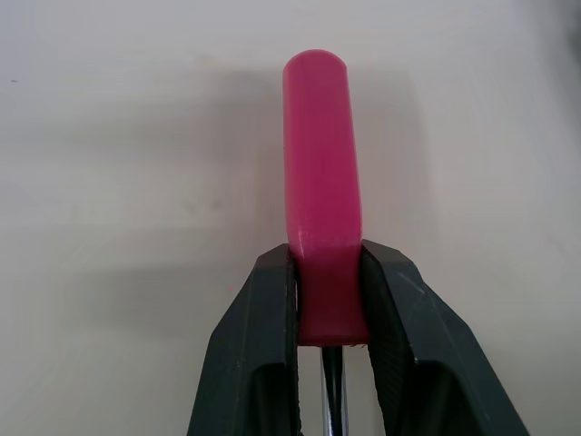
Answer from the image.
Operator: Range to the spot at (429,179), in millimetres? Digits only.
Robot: 127
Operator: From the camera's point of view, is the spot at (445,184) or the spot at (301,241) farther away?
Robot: spot at (445,184)
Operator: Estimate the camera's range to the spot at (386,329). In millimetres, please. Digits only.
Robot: 67
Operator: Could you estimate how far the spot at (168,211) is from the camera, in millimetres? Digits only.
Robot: 118
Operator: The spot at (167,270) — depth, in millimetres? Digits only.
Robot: 110
